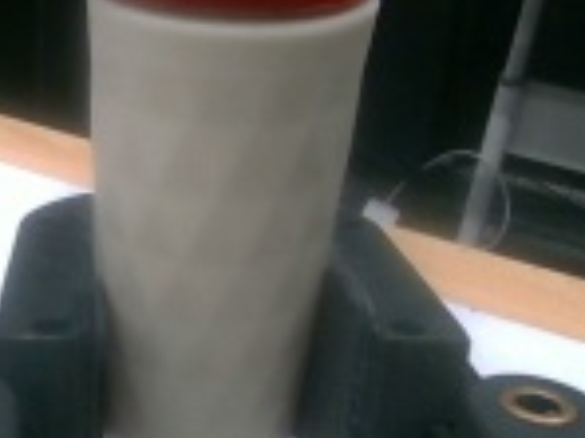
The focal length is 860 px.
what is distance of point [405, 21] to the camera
About 5.8 feet from the camera.
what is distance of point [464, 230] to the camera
About 5.8 feet from the camera.
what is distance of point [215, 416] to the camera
About 0.3 feet from the camera.
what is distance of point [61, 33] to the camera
About 4.8 feet from the camera.
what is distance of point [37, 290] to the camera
About 0.3 feet from the camera.
